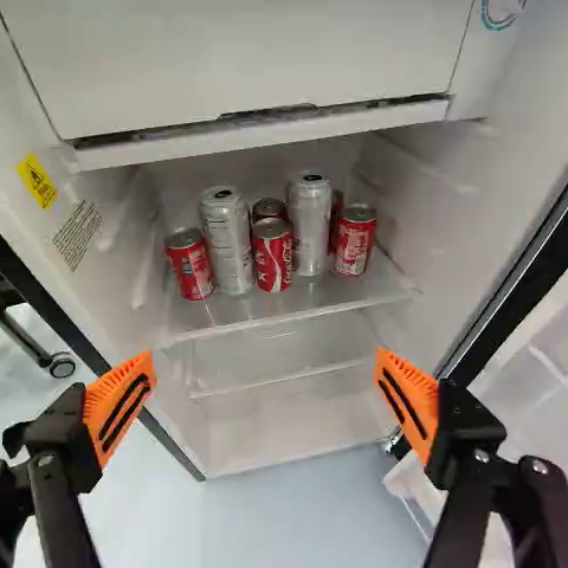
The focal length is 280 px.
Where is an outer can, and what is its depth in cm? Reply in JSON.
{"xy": [189, 264], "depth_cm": 40.1}
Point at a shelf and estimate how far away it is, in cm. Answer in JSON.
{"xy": [288, 305], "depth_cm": 42.9}
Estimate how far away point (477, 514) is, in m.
0.086
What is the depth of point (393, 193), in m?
0.452
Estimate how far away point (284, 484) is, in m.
0.588
